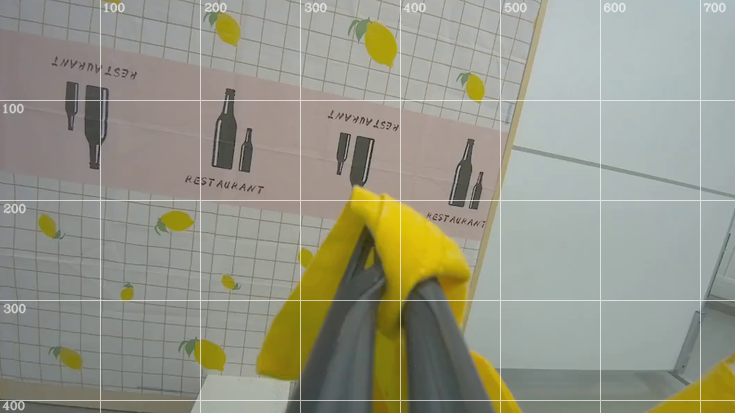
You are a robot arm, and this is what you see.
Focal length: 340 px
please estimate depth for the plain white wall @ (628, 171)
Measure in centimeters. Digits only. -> 115.7
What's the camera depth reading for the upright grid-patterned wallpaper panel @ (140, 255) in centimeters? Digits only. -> 80.3
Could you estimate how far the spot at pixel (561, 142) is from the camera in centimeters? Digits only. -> 109.1
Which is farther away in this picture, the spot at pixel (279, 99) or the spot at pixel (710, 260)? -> spot at pixel (710, 260)
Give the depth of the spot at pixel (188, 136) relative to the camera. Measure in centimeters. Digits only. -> 75.9
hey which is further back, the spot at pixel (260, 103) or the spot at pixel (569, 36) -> spot at pixel (569, 36)
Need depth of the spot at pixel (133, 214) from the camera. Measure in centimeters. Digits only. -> 78.0
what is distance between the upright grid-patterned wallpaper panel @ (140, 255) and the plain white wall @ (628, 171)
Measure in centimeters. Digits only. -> 151.5
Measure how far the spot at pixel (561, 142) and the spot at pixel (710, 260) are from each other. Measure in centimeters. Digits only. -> 92.0
